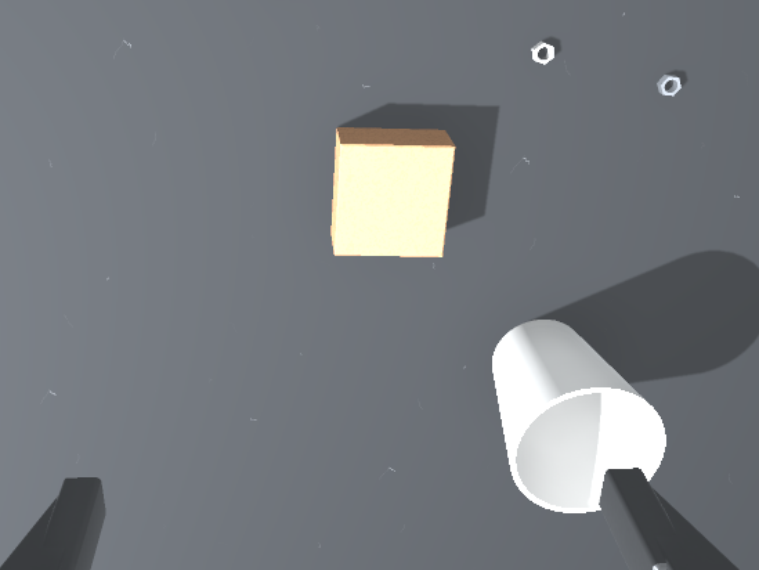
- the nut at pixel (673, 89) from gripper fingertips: 35.5 cm
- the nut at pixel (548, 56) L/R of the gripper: Right
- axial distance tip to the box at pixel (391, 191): 27.1 cm
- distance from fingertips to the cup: 36.6 cm
